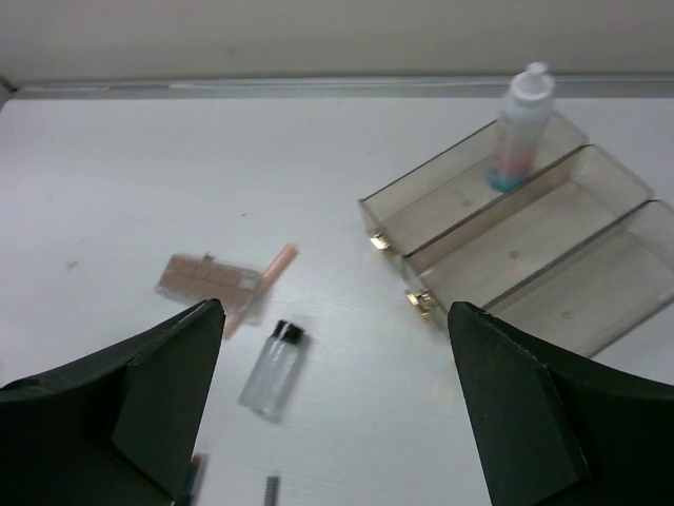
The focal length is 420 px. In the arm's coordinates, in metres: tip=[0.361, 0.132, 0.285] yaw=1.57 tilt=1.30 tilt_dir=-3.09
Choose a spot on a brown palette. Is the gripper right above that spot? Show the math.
Brown palette: pixel (207, 283)
Going straight down, the gripper lands at: (394, 396)
Gap right in the image ≈ -0.201 m
Gap up in the image ≈ 0.126 m
Image right, in the arm's axes = (cos(yaw), sin(yaw)) = (cos(1.57), sin(1.57)) = (0.001, 1.000)
Image up, in the arm's axes = (-sin(yaw), cos(yaw)) = (-1.000, 0.001)
Move = gap right × image right + gap up × image up = -0.201 × (0.001, 1.000) + 0.126 × (-1.000, 0.001) = (-0.126, -0.201) m
Target = tip + move = (0.361, 0.132) + (-0.126, -0.201) = (0.235, -0.069) m
Length of the move = √((-0.126)² + (-0.201)²) = 0.237 m
Lined up (within 0.02 m)? 0.237 ≥ 0.02, so no
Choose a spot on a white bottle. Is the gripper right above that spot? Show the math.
White bottle: pixel (520, 127)
Going straight down, the gripper lands at: (394, 396)
Gap right in the image ≈ 0.136 m
Gap up in the image ≈ 0.215 m
Image right, in the arm's axes = (cos(yaw), sin(yaw)) = (cos(1.57), sin(1.57)) = (0.001, 1.000)
Image up, in the arm's axes = (-sin(yaw), cos(yaw)) = (-1.000, 0.001)
Move = gap right × image right + gap up × image up = 0.136 × (0.001, 1.000) + 0.215 × (-1.000, 0.001) = (-0.215, 0.136) m
Target = tip + move = (0.361, 0.132) + (-0.215, 0.136) = (0.146, 0.268) m
Length of the move = √((-0.215)² + 0.136²) = 0.254 m
Lined up (within 0.02 m)? 0.254 ≥ 0.02, so no
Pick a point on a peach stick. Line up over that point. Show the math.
Peach stick: pixel (280, 261)
Going straight down, the gripper lands at: (394, 396)
Gap right in the image ≈ -0.120 m
Gap up in the image ≈ 0.151 m
Image right, in the arm's axes = (cos(yaw), sin(yaw)) = (cos(1.57), sin(1.57)) = (0.001, 1.000)
Image up, in the arm's axes = (-sin(yaw), cos(yaw)) = (-1.000, 0.001)
Move = gap right × image right + gap up × image up = -0.120 × (0.001, 1.000) + 0.151 × (-1.000, 0.001) = (-0.151, -0.120) m
Target = tip + move = (0.361, 0.132) + (-0.151, -0.120) = (0.210, 0.012) m
Length of the move = √((-0.151)² + (-0.120)²) = 0.193 m
Lined up already (within 0.02 m)? 0.193 ≥ 0.02, so no
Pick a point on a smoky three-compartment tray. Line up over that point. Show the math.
Smoky three-compartment tray: pixel (506, 249)
Going straight down, the gripper lands at: (394, 396)
Gap right in the image ≈ 0.127 m
Gap up in the image ≈ 0.145 m
Image right, in the arm's axes = (cos(yaw), sin(yaw)) = (cos(1.57), sin(1.57)) = (0.001, 1.000)
Image up, in the arm's axes = (-sin(yaw), cos(yaw)) = (-1.000, 0.001)
Move = gap right × image right + gap up × image up = 0.127 × (0.001, 1.000) + 0.145 × (-1.000, 0.001) = (-0.145, 0.127) m
Target = tip + move = (0.361, 0.132) + (-0.145, 0.127) = (0.216, 0.259) m
Length of the move = √((-0.145)² + 0.127²) = 0.193 m
Lined up already (within 0.02 m)? 0.193 ≥ 0.02, so no
